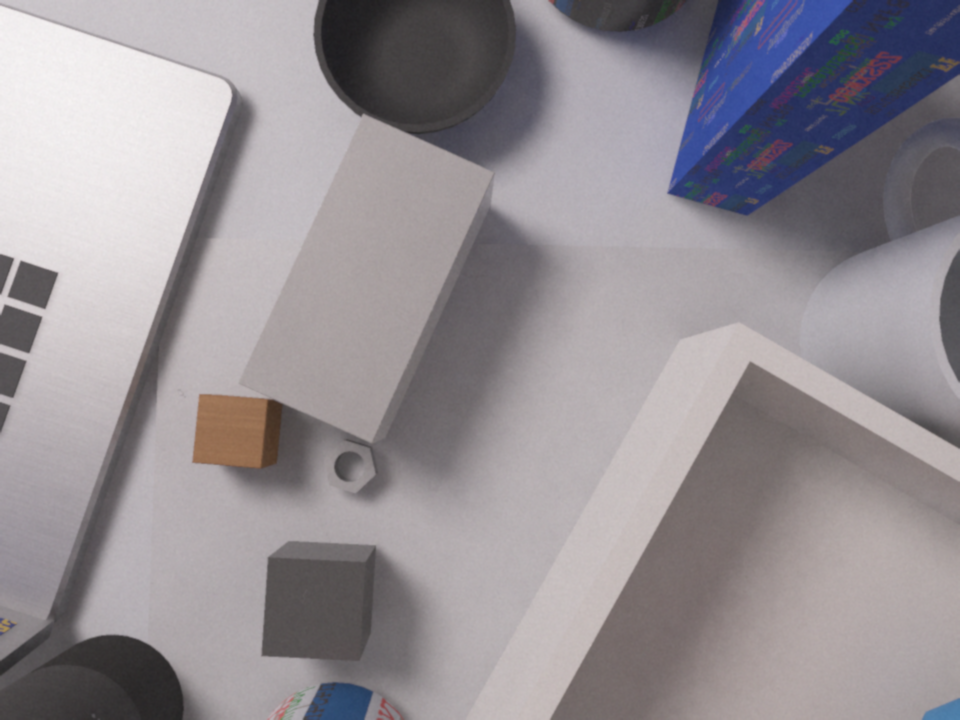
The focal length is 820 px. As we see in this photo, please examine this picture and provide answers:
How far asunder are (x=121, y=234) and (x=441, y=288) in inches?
5.52

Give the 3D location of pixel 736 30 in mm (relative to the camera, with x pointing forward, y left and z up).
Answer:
(300, -94, 121)

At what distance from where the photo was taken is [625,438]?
344 mm

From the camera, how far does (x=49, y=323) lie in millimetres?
333

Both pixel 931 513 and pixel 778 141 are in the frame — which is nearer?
pixel 778 141

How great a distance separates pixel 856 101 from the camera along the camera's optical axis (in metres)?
0.23

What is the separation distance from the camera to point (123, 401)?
33.2 centimetres

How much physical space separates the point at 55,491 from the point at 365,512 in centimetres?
12.4

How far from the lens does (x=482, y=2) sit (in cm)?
34.1

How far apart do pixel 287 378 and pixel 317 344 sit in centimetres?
1.6

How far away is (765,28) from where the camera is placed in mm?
257

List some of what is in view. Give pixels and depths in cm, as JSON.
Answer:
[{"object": "bowl", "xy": [415, 57], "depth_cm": 34.9}, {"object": "cube", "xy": [318, 601], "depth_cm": 30.4}]

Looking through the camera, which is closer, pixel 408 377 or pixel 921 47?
pixel 921 47

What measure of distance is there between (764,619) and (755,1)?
9.44 inches

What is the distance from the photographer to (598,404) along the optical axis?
0.35 m

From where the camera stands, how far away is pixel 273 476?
0.34m

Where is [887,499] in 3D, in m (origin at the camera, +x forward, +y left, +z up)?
(0.343, -0.171, -0.059)

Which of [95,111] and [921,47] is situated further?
[95,111]
